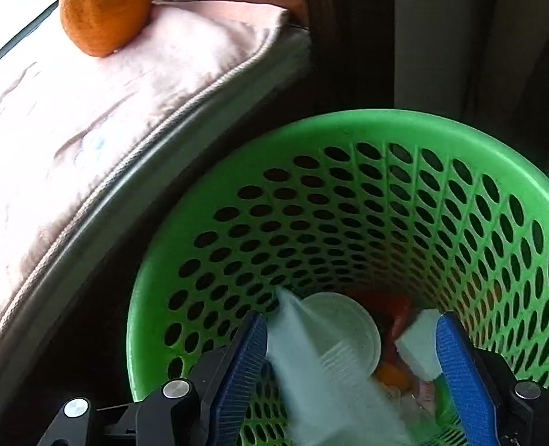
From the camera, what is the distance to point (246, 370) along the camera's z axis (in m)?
0.10

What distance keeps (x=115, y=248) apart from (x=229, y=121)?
0.362 feet

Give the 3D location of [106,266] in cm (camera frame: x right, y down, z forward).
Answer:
(-11.1, 2.7, 21.5)

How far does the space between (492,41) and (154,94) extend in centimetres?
47.3

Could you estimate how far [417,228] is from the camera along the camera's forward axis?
0.29m

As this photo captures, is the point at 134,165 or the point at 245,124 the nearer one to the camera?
the point at 134,165

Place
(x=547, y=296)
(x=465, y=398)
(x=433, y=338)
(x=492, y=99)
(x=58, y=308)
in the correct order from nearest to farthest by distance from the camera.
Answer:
1. (x=465, y=398)
2. (x=547, y=296)
3. (x=58, y=308)
4. (x=433, y=338)
5. (x=492, y=99)

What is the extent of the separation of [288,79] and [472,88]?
446 millimetres

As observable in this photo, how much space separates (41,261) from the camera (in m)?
0.19

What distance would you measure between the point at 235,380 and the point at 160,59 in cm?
25.0

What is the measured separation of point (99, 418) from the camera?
0.07 m

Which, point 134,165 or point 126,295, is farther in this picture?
point 126,295

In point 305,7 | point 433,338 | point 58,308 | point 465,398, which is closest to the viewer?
point 465,398

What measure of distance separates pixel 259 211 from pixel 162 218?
0.08 meters

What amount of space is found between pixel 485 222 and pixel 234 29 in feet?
0.76

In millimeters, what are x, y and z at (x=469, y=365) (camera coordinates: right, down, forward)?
(48, 37, 77)

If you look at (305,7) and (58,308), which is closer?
(58,308)

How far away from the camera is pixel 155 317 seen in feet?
0.68

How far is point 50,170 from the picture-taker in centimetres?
22.9

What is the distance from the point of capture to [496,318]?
0.25 m

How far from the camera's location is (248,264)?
289mm

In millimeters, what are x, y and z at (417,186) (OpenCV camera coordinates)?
(108, -28, 257)

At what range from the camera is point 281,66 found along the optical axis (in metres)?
0.24
